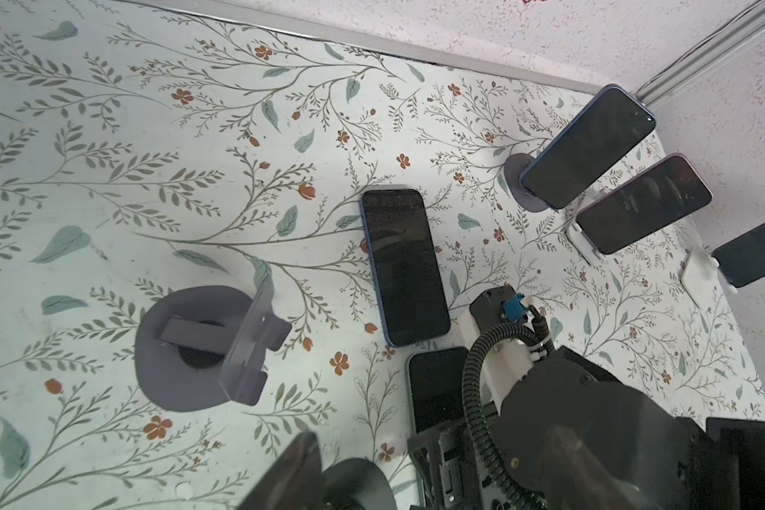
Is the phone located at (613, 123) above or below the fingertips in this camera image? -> above
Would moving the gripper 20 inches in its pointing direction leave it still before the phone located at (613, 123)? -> nope
